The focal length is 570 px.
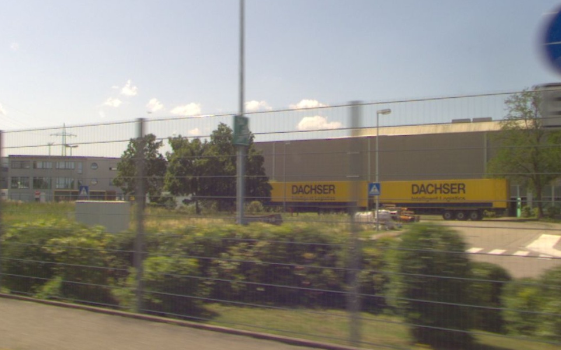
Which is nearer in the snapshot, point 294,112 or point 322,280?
point 294,112

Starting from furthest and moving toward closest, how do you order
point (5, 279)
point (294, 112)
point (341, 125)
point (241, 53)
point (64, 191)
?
point (241, 53) → point (5, 279) → point (64, 191) → point (294, 112) → point (341, 125)

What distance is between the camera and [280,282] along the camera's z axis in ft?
27.7

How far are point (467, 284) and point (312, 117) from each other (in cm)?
259

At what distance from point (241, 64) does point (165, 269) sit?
6156 mm

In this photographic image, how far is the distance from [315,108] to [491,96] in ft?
4.92

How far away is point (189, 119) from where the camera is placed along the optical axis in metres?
5.95

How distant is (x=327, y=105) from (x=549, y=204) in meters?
72.1

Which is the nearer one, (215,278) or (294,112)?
(294,112)

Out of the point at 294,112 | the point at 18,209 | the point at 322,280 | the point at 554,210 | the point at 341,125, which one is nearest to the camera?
the point at 341,125

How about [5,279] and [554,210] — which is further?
[554,210]

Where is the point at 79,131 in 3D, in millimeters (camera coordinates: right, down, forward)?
(-2427, -506, 6755)

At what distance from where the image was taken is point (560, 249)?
2854cm

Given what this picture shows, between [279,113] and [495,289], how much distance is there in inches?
224

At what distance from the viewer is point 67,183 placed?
6.80 m

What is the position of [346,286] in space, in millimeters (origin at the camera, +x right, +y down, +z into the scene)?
(1174, 1942, 10471)

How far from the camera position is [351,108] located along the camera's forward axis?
5.06m

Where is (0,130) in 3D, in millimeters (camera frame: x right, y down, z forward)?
(-3735, -575, 7428)

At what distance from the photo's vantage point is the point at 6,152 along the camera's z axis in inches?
291

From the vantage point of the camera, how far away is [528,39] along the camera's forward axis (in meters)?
4.46

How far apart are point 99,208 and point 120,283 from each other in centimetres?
967

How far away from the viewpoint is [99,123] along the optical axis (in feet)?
21.6

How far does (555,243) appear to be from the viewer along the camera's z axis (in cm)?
3235
